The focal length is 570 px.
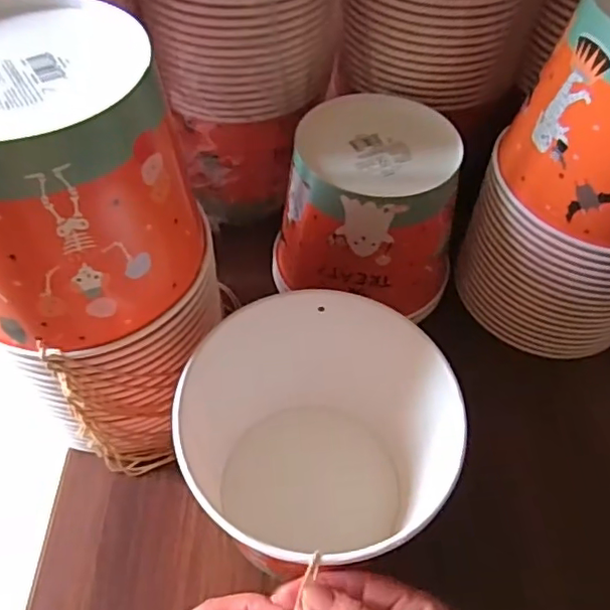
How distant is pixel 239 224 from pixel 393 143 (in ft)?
0.657

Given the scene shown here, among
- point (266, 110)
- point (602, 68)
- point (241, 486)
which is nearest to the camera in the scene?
point (602, 68)

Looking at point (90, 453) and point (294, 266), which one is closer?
point (90, 453)

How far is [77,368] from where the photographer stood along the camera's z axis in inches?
13.21

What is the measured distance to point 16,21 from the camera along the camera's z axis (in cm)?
30.9

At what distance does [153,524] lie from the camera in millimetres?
411

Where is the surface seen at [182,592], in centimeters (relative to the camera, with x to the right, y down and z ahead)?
(-8.3, 19.4, 38.7)

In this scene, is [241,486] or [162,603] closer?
[162,603]

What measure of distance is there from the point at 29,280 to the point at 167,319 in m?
0.088

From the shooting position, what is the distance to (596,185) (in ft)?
1.254

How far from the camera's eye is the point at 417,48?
1.543ft

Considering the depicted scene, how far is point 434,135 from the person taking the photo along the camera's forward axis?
0.467 m

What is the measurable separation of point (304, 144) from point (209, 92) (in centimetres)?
8.7

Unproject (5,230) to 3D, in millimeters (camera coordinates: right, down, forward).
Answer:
(-140, -35, 268)

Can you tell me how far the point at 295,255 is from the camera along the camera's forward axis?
0.505m

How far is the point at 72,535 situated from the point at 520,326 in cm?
39.7

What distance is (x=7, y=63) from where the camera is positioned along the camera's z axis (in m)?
0.291

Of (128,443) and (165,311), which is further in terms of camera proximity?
(128,443)

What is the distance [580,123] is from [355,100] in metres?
0.187

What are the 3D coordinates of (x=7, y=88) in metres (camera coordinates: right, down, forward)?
(-0.144, -0.105, 0.278)

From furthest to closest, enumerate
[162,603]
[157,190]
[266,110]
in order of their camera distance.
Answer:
[266,110] > [162,603] > [157,190]

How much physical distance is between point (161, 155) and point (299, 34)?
215 mm

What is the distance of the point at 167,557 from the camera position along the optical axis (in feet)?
1.308
